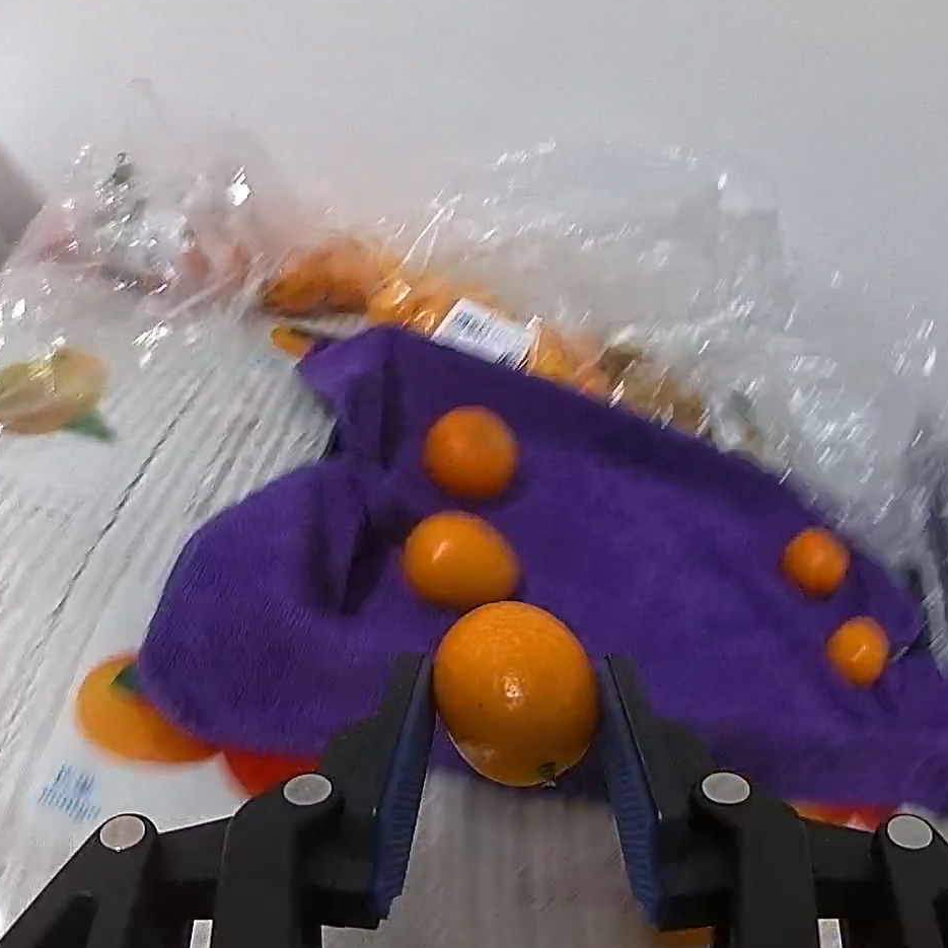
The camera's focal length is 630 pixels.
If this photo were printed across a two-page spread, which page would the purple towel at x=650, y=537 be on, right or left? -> Right.
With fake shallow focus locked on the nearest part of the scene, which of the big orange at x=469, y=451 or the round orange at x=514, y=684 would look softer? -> The big orange.
